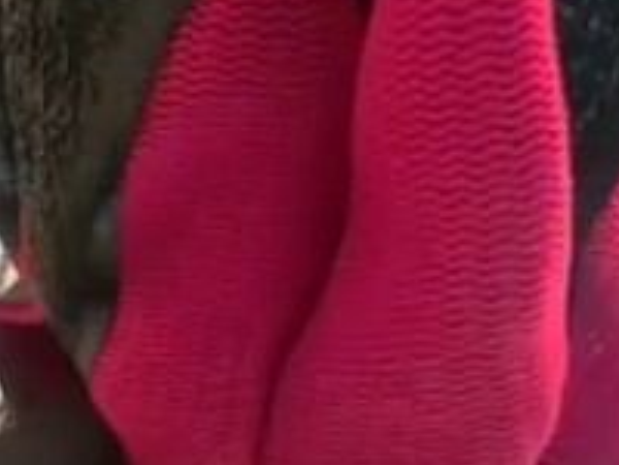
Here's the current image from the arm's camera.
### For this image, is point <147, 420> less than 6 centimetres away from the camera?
no

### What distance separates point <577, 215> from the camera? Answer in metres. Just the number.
0.069

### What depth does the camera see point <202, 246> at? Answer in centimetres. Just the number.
7.4

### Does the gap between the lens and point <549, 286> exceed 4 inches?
no

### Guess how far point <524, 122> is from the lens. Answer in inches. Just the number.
2.5

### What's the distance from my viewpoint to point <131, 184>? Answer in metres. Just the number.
0.074

